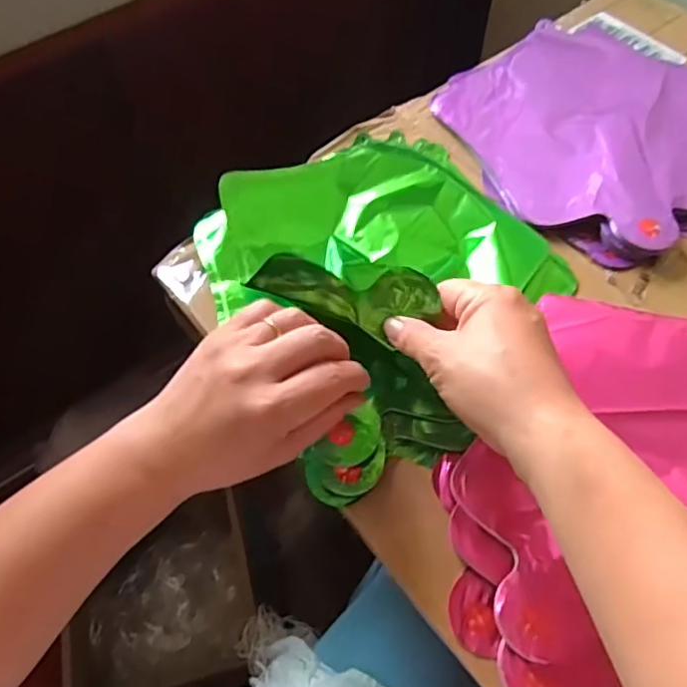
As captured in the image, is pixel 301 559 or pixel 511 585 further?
pixel 301 559

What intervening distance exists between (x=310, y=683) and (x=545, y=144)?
487 millimetres

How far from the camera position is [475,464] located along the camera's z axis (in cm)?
34.8

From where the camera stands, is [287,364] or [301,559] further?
[301,559]

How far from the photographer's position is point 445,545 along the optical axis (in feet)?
1.11

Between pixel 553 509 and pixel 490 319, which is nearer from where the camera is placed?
pixel 553 509

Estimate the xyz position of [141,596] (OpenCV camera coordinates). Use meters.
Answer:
(-0.298, 0.371, 0.851)

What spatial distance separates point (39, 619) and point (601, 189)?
0.46 m

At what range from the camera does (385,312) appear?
352 millimetres

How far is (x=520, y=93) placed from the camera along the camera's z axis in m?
0.51

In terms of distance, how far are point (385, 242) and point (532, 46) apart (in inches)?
11.02

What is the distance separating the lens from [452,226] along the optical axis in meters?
0.43

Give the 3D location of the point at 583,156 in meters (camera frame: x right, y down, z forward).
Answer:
(0.192, -0.150, 0.466)

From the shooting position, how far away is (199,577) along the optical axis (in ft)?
2.84

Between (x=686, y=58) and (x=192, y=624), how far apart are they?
91.1 centimetres

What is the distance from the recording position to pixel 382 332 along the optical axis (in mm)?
356

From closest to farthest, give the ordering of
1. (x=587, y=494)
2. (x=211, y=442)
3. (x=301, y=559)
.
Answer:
(x=587, y=494) → (x=211, y=442) → (x=301, y=559)

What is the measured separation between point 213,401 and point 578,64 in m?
0.46

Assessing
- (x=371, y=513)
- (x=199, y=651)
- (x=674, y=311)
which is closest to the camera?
(x=371, y=513)

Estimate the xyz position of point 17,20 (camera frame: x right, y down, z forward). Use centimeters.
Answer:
(-68.5, -67.8, 117.0)

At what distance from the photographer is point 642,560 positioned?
22.2 centimetres

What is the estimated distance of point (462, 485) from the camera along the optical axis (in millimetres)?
344

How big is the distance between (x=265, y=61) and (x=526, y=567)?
568 millimetres
